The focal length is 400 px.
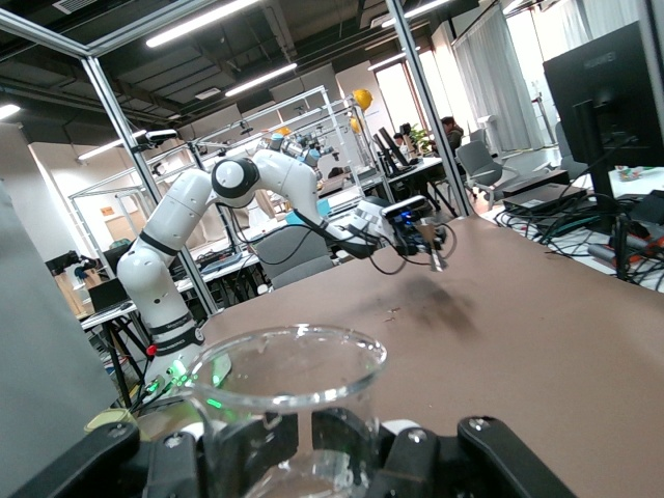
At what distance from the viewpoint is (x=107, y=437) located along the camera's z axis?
0.319ft

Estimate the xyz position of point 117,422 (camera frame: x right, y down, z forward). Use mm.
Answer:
(-56, 45, 104)

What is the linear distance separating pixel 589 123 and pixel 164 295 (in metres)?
1.12

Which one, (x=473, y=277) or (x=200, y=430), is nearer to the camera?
(x=200, y=430)

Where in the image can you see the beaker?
(285, 385)

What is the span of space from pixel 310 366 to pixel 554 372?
1.967ft

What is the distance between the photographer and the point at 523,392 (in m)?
0.59

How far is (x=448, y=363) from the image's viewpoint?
2.413ft

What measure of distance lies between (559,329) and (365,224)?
56.4cm

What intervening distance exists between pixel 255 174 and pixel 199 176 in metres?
0.14

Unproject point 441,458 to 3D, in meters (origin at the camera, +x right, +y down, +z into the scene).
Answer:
(0.028, 0.054, 0.103)

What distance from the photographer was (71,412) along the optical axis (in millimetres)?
1590

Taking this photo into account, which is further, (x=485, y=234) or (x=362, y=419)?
(x=485, y=234)

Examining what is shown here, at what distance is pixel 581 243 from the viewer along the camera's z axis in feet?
3.31

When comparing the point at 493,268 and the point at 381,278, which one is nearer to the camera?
the point at 493,268

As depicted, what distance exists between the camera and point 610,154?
0.95 meters

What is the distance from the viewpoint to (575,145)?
1178mm

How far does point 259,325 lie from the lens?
137.3cm
